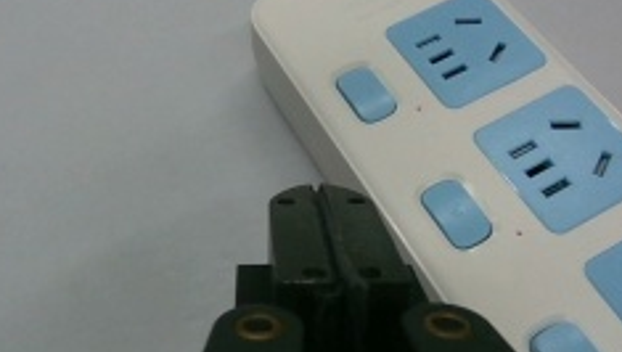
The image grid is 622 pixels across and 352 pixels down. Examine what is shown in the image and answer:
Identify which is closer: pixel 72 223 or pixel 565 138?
pixel 565 138

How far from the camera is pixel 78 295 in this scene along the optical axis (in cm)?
16.4

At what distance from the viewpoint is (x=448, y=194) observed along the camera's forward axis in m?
0.147

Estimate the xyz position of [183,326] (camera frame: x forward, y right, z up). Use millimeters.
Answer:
(160, -36, -43)

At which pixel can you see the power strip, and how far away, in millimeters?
[528,160], 152 millimeters

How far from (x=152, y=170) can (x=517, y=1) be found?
5.76 inches

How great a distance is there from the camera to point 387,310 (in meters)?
0.078

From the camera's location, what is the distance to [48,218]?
0.579 ft

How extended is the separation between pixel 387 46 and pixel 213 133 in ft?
0.208

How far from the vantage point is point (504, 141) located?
155 mm

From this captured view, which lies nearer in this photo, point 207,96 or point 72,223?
point 72,223

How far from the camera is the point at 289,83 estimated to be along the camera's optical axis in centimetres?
16.9

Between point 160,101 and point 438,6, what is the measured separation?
0.096 metres

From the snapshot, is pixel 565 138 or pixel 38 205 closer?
pixel 565 138

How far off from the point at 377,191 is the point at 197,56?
3.76 inches

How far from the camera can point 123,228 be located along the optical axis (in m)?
0.175

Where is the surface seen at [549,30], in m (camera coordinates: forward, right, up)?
(0.212, 0.084, 0.052)

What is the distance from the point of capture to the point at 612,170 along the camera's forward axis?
150 mm
